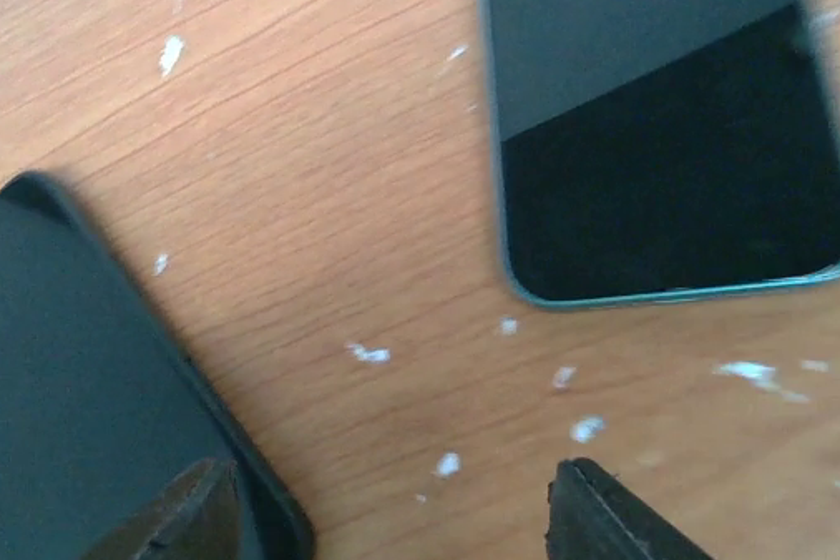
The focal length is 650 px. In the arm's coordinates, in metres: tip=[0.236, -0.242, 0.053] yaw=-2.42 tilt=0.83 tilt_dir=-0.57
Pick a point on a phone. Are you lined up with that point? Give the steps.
Phone: pixel (673, 160)
Going straight down, the gripper lands at: (460, 500)
Error right in the picture ≈ 0.051 m
Error up in the picture ≈ 0.068 m
Picture right, in the arm's axes = (cos(yaw), sin(yaw)) = (cos(-2.42), sin(-2.42)) = (-0.751, -0.661)
Picture up, in the arm's axes = (-sin(yaw), cos(yaw)) = (0.661, -0.751)
Move = error right × picture right + error up × picture up = 0.051 × (-0.751, -0.661) + 0.068 × (0.661, -0.751) = (0.007, -0.085) m
New position = tip + move = (0.236, -0.242) + (0.007, -0.085) = (0.243, -0.327) m
Length of the move = √(0.007² + (-0.085)²) = 0.085 m
Lined up (within 0.02 m)? 0.085 ≥ 0.02, so no
